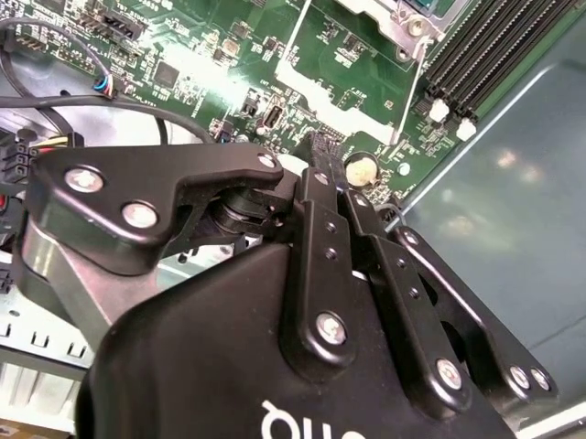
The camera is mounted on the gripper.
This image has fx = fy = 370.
The camera sees the spot at (213, 276) at a depth of 75 mm.
Checking the spot at (179, 376) against the spot at (374, 365), the one with less depth is the spot at (179, 376).
distance from the spot at (213, 276) to the spot at (179, 376) is roughly 24 mm
Between the spot at (261, 216) and the spot at (91, 195), the distance is 58 mm.
Between the spot at (91, 195) and the spot at (261, 216), the one closer to the camera is the spot at (91, 195).
Measured from the camera, the spot at (448, 201) is 213 mm away.
Seen from the camera, the spot at (39, 219) lies at a depth of 70 mm.
A string stretched from the spot at (448, 201) to the spot at (39, 219) would measure 201 mm.
